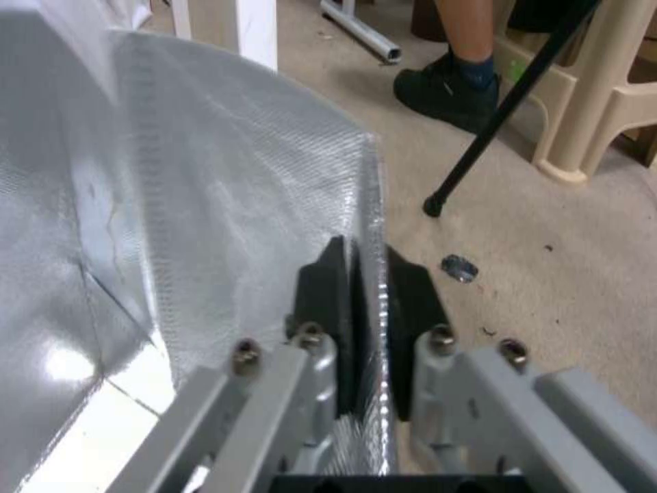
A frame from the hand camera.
Kindly provide the distance between the point at (x=610, y=129) and the point at (x=584, y=114). Give it in cm.
=> 7.1 centimetres
Which one's further back, the point at (x=452, y=264) or the point at (x=610, y=129)?
=> the point at (x=610, y=129)
The point at (x=632, y=124) — depth? Give it in cm.
=> 70.7 centimetres
